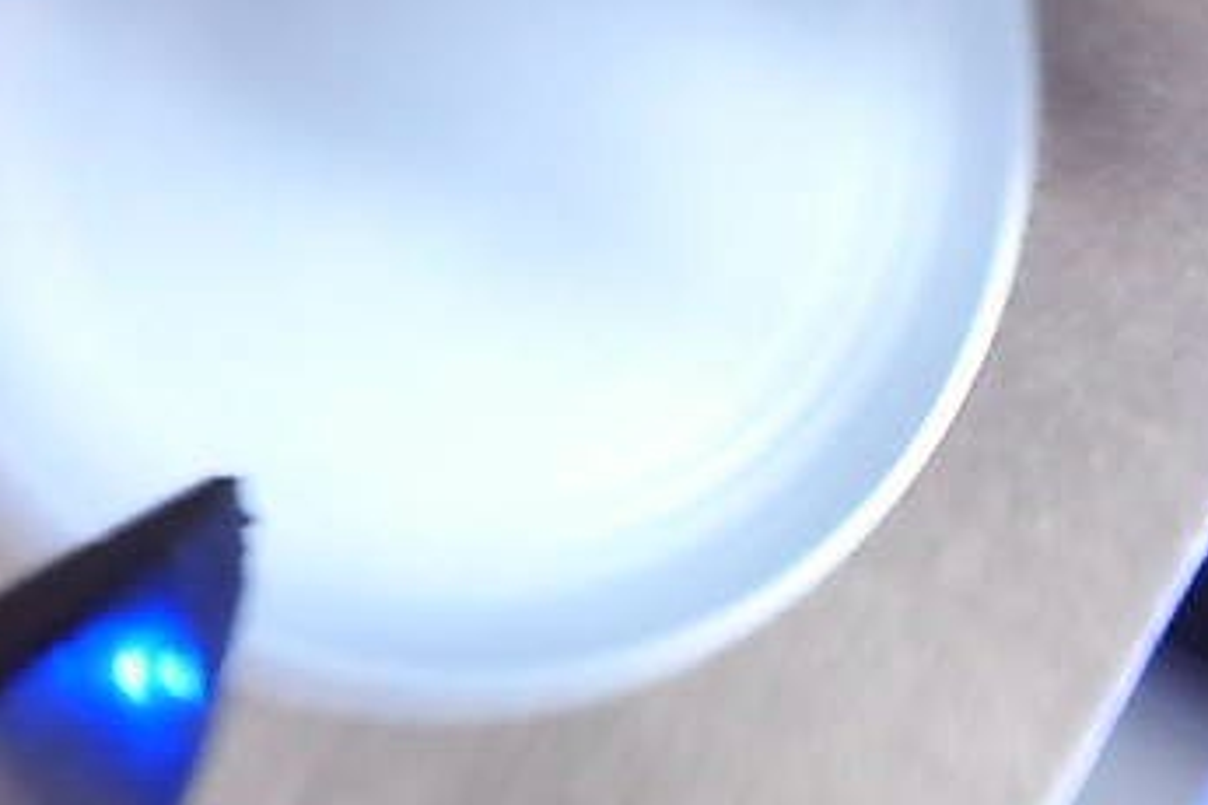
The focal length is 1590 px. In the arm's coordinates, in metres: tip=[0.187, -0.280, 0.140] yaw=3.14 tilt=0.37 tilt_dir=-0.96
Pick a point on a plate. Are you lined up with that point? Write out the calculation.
Plate: at (414, 54)
Where the gripper would land: (923, 318)
Offset right in the image ≈ -0.087 m
Offset up in the image ≈ 0.044 m
Image right, in the arm's axes = (cos(yaw), sin(yaw)) = (cos(3.14), sin(3.14)) = (-1.000, 0.002)
Image up, in the arm's axes = (-sin(yaw), cos(yaw)) = (-0.002, -1.000)
Move = offset right × image right + offset up × image up = -0.087 × (-1.000, 0.002) + 0.044 × (-0.002, -1.000) = (0.087, -0.044) m
New position = tip + move = (0.187, -0.280) + (0.087, -0.044) = (0.274, -0.324) m
Length of the move = √(0.087² + (-0.044)²) = 0.097 m
Lined up (within 0.02 m)? 0.097 ≥ 0.02, so no
